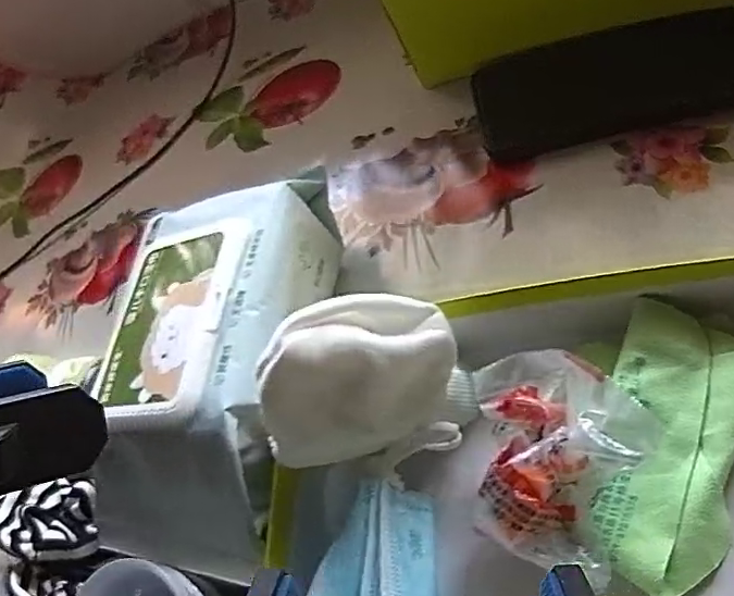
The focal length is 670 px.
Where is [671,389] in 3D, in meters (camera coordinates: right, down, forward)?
(0.105, 0.029, 0.214)

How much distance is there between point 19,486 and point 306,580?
135 mm

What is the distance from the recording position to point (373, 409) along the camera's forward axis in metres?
0.215

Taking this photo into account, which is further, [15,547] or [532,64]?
[532,64]

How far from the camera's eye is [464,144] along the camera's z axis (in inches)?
13.63

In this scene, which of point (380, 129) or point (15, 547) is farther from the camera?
point (380, 129)

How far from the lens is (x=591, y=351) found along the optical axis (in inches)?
9.51

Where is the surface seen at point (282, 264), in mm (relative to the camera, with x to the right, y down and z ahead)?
(-35, -14, 277)

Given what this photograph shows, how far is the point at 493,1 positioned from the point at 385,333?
216mm

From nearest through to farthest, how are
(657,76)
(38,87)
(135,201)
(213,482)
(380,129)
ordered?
(213,482)
(657,76)
(380,129)
(135,201)
(38,87)

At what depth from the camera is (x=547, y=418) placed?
0.209 metres

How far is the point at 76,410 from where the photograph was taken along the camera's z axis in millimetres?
133

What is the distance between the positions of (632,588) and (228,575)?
0.148m

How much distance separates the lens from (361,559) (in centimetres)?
21.3

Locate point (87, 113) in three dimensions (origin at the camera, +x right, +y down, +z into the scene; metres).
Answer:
(-0.267, -0.185, 0.589)

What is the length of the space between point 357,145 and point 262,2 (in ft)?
0.801

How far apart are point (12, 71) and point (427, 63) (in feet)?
1.543

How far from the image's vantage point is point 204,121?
477 millimetres

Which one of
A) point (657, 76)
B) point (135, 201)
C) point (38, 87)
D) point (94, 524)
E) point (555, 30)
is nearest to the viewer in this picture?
point (94, 524)

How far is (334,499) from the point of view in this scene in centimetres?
23.5

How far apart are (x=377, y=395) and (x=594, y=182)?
15.8cm

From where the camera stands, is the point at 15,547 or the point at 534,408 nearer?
the point at 534,408

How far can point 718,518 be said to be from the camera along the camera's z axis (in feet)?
0.614
